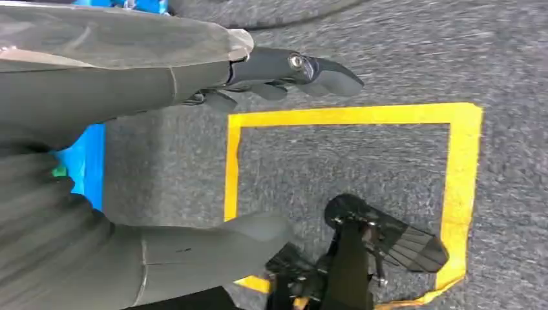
In this image, the depth of the point at 547,226 is roughly 14.1 centimeters.
